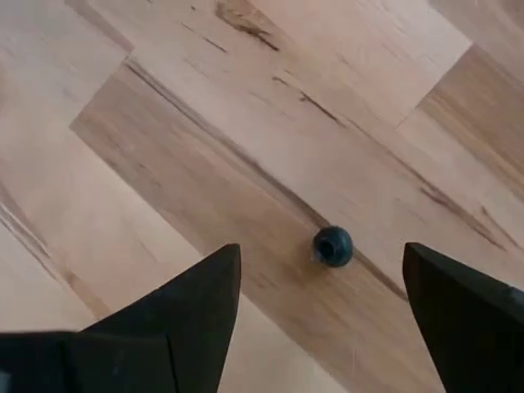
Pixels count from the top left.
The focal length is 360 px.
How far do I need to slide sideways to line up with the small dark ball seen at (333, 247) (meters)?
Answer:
right by 0.004 m
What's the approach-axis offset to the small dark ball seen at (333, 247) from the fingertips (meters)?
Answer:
0.016 m
